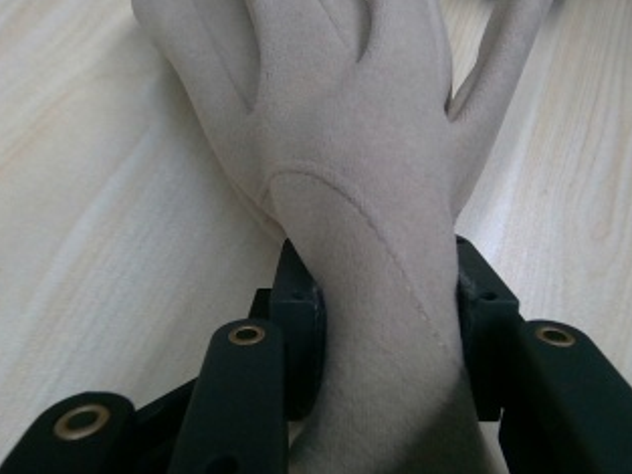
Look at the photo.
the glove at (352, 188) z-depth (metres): 0.085
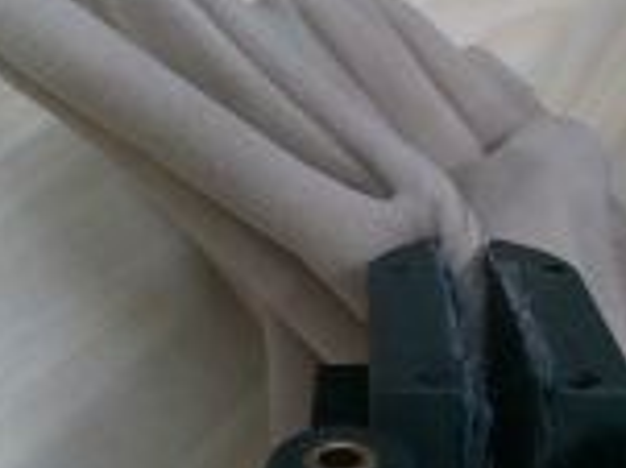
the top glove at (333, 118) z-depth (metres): 0.137
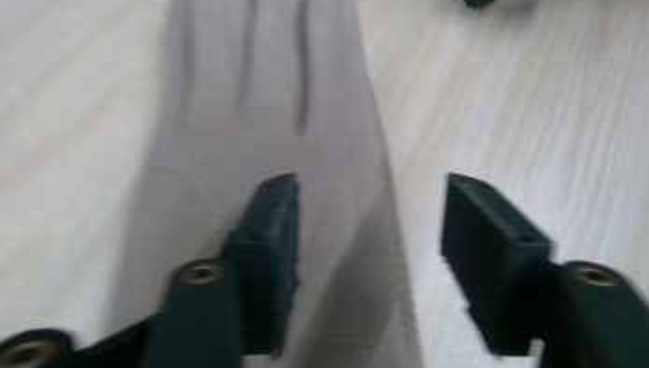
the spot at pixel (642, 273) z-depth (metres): 0.160
